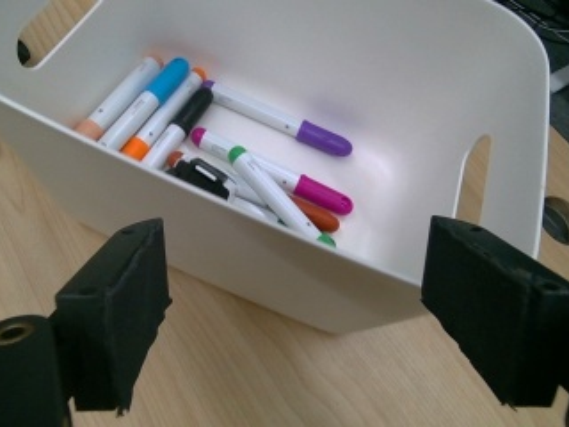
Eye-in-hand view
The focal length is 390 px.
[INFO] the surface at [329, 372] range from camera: 10.4 in
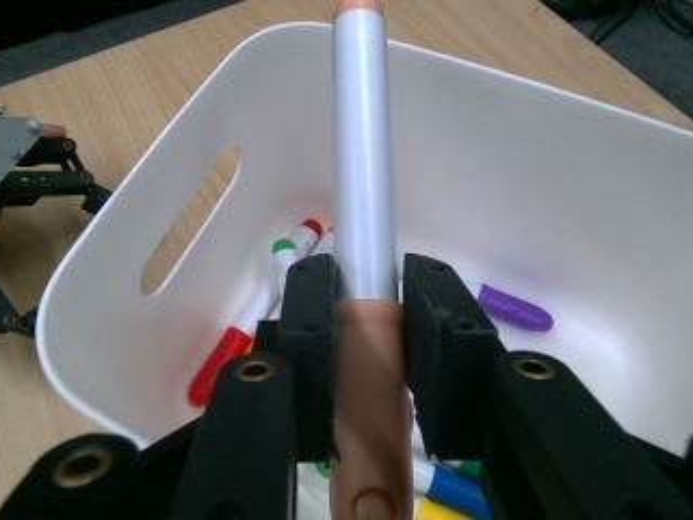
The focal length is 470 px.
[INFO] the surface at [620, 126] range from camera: 7.6 in
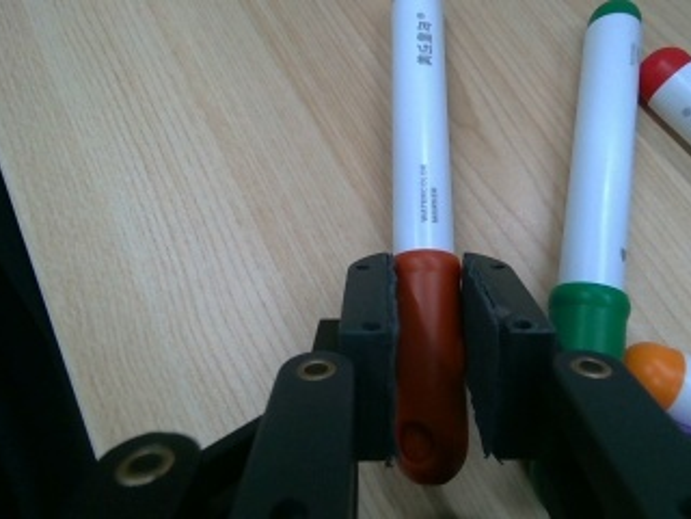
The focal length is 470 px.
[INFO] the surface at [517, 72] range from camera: 5.4 in
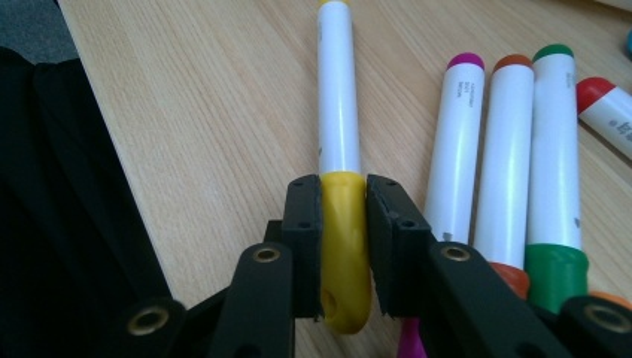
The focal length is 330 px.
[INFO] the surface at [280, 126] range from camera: 5.1 in
